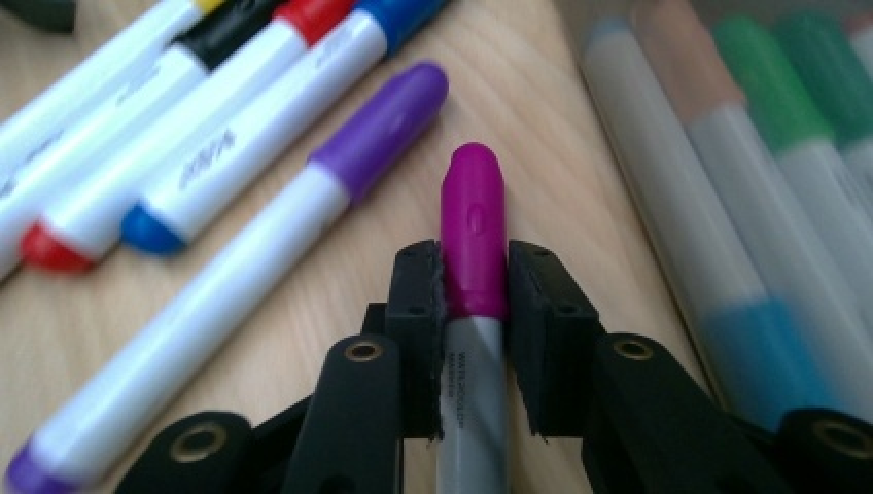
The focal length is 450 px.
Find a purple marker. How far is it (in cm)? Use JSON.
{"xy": [470, 460], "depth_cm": 7.8}
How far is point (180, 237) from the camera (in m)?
0.109
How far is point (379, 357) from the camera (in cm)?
6.8
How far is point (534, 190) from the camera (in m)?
0.127
